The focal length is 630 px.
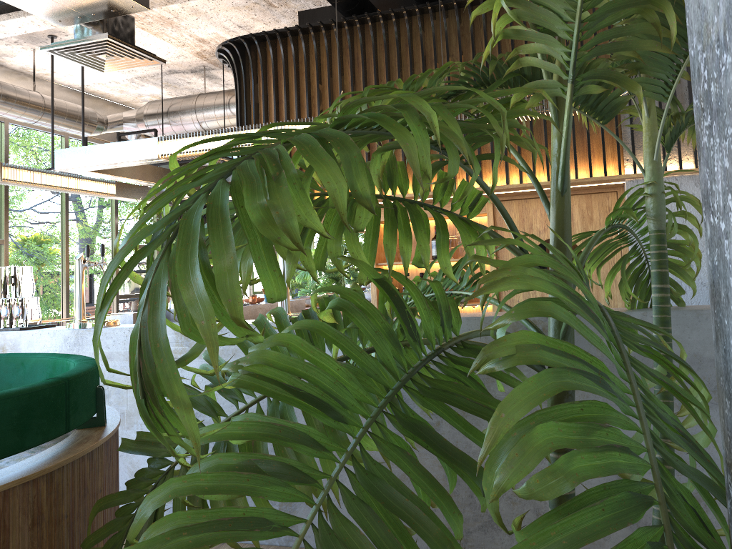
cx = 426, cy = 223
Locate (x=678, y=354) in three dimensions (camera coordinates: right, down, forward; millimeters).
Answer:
(1168, 607, 2937)

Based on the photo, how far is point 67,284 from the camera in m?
9.18

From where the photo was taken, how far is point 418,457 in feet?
10.7

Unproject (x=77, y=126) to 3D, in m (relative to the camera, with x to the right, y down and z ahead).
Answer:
(-4.55, -1.26, 8.27)

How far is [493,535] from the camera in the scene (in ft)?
10.2

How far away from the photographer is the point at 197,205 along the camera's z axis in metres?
0.95

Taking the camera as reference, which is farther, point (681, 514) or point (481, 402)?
point (481, 402)

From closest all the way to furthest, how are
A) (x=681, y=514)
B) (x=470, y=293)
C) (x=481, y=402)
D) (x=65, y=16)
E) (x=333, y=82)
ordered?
(x=681, y=514), (x=481, y=402), (x=470, y=293), (x=65, y=16), (x=333, y=82)

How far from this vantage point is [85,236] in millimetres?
9633

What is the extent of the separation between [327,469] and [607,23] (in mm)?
1461

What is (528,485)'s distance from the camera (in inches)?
31.4

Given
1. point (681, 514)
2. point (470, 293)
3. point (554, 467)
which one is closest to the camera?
point (554, 467)

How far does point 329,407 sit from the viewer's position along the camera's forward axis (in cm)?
130

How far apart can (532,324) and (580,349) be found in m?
1.15

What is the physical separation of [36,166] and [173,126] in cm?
208

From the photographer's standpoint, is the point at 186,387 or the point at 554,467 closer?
the point at 554,467

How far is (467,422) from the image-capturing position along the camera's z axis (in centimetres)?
142

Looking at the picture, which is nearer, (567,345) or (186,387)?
(567,345)

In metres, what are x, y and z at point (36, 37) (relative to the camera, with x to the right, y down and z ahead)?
(-4.61, -2.20, 7.50)

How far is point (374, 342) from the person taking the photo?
4.73 ft

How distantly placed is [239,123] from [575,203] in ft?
9.70

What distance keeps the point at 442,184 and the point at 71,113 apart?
7734 mm

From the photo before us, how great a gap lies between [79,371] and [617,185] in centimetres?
389
